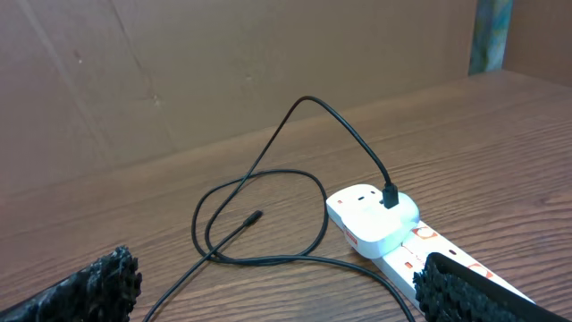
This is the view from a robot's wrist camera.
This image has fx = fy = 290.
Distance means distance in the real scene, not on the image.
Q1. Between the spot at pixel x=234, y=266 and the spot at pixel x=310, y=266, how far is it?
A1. The vector from the spot at pixel x=310, y=266 to the spot at pixel x=234, y=266 has a length of 87 millimetres.

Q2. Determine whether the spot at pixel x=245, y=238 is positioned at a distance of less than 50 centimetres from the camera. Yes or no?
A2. yes

